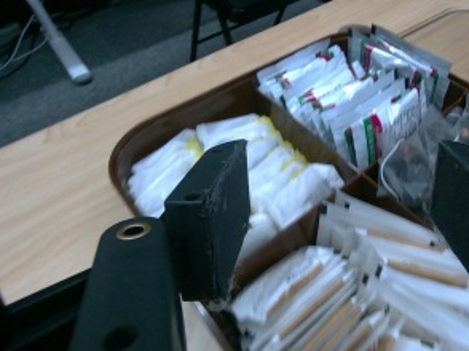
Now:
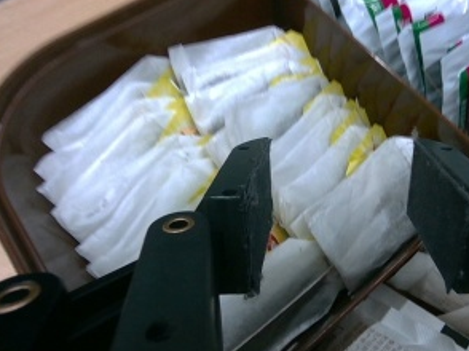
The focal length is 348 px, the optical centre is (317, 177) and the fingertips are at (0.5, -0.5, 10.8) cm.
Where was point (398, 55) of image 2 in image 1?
[314, 125]
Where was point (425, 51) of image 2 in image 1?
[325, 121]
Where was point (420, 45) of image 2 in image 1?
[322, 118]
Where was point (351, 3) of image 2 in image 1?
[291, 101]
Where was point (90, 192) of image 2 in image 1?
[153, 193]
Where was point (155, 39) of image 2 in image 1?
[190, 121]
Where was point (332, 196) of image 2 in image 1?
[280, 194]
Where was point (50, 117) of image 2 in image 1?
[135, 157]
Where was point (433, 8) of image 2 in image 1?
[332, 102]
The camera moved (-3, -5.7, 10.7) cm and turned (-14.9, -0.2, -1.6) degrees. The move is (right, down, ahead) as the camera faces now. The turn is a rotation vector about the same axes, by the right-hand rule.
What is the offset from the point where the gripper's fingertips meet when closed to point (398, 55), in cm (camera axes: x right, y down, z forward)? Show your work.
In image 1: (314, 125)
Lens distortion: small
Corrected for the turn = (314, 125) rotated by (14.9, 0.2, 1.6) degrees = (318, 26)
Shift in x = 318 - 398 = -80 px
Pixels from centre = 318 - 317 = 1 px
Depth = (focal length * move right - pixels from centre * move ahead) / shift = (348 * (-3) - 1 * 10.7) / (-80) = (-1044 - 10.7) / (-80) = -1054.7 / (-80) = 13.2 cm
Right of the camera = (x - centre x) * depth / focal length = (398 - 317) * 13.2 / 348 = 3.1 cm
Down from the camera = (y - centre y) * depth / focal length = (55 - 177) * 13.2 / 348 = -4.6 cm
From the fingertips = (right, down, depth) - fingertips = (3.1, -4.6, 13.2) - (0.5, -0.5, 10.8) = (2.6, -4.1, 2.4) cm
Would the fingertips close on that exact spot? no
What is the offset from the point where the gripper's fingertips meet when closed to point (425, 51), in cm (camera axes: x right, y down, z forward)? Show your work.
In image 1: (325, 121)
Lens distortion: small
Corrected for the turn = (325, 121) rotated by (14.9, 0.2, 1.6) degrees = (330, 22)
Shift in x = 330 - 425 = -95 px
Pixels from centre = 330 - 317 = 13 px
Depth = (focal length * move right - pixels from centre * move ahead) / shift = (348 * (-3) - 13 * 10.7) / (-95) = (-1044 - 139.1) / (-95) = -1183.1 / (-95) = 12.5 cm
Right of the camera = (x - centre x) * depth / focal length = (425 - 317) * 12.5 / 348 = 3.9 cm
Down from the camera = (y - centre y) * depth / focal length = (51 - 177) * 12.5 / 348 = -4.5 cm
From the fingertips = (right, down, depth) - fingertips = (3.9, -4.5, 12.5) - (0.5, -0.5, 10.8) = (3.4, -4.0, 1.7) cm
Would the fingertips close on that exact spot? no
